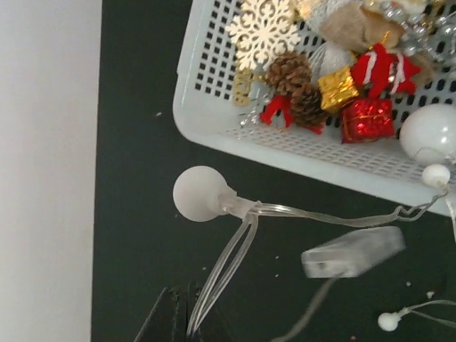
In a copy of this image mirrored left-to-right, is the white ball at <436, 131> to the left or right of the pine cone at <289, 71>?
left
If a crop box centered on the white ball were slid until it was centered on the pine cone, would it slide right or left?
left
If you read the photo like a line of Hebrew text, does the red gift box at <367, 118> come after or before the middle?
before
